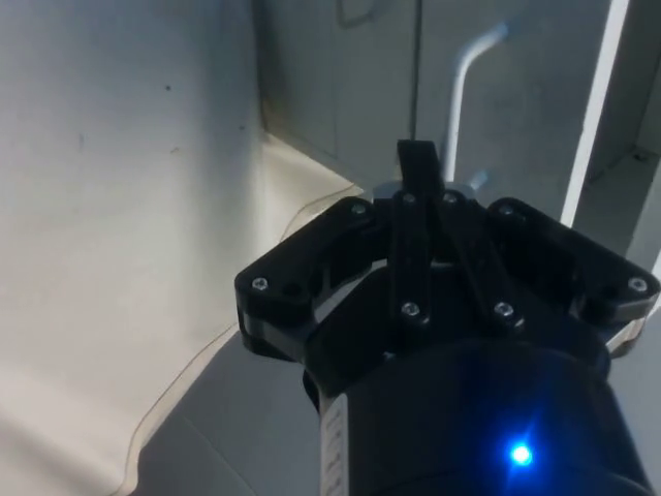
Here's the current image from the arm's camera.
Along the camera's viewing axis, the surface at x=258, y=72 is 50.0 cm out.
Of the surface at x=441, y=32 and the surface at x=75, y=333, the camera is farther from the surface at x=75, y=333.
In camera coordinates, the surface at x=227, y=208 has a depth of 55.3 cm.
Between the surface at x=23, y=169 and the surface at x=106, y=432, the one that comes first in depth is the surface at x=23, y=169.
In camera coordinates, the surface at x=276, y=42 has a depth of 48.1 cm.
